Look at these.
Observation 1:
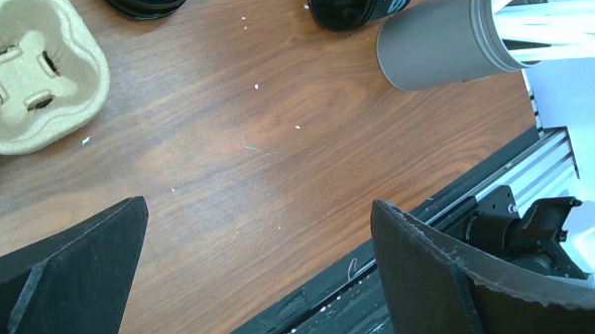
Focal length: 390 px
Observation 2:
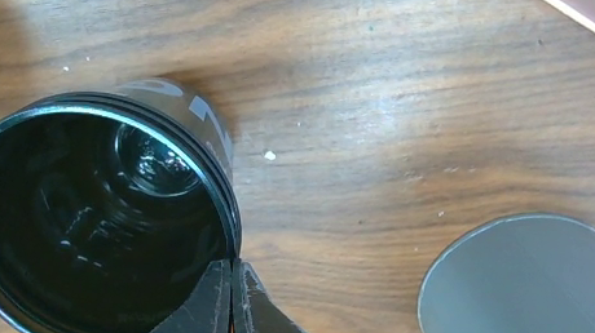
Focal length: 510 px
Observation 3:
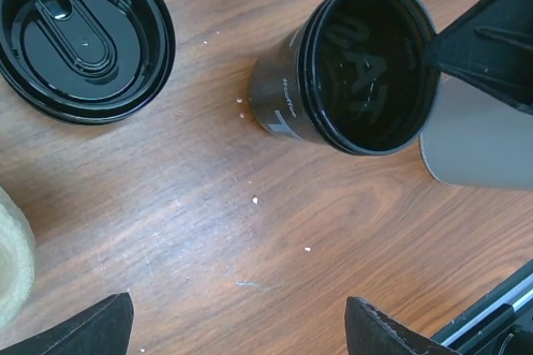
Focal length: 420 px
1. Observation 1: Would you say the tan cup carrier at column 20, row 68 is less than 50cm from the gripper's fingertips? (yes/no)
yes
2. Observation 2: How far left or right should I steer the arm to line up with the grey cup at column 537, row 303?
right by 12.4cm
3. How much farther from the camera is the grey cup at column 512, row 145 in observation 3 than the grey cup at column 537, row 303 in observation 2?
10.9cm
